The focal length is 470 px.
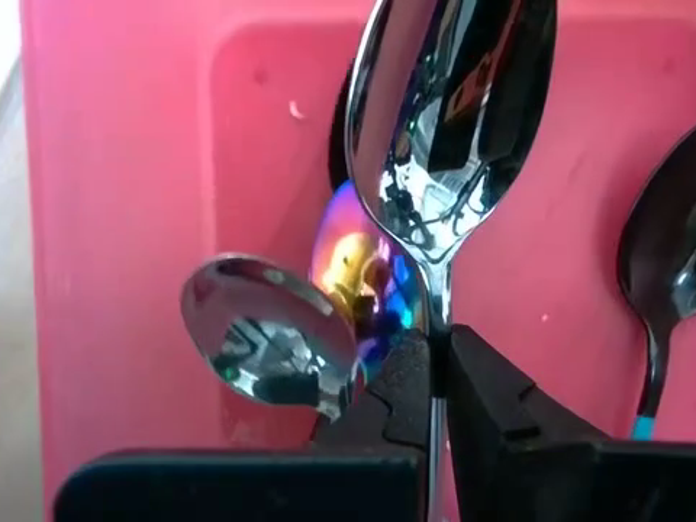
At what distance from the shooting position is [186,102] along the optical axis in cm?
15.0

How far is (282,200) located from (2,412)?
0.359 feet

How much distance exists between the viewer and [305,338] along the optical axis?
11.6 centimetres

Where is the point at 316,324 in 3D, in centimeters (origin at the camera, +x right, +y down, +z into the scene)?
(-0.7, 1.5, 11.5)

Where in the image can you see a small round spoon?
(268, 337)

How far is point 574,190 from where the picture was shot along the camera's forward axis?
145 mm

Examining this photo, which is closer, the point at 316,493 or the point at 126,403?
the point at 316,493

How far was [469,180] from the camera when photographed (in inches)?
4.17

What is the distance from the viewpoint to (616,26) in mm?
142

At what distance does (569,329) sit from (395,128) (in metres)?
0.089

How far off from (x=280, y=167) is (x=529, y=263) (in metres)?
0.084

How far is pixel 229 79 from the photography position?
14.8 cm

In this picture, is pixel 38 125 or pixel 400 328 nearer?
pixel 400 328

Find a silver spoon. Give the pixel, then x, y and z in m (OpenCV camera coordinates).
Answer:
[453,132], at (0.024, -0.029, 0.104)

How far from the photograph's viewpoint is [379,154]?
0.107 metres

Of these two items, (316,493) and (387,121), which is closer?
(316,493)

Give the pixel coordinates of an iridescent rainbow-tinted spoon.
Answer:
(357,276)

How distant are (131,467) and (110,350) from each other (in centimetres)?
13.0

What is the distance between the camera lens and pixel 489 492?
0.063 m

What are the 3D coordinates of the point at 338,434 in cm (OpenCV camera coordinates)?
(-0.1, 2.2, 6.1)
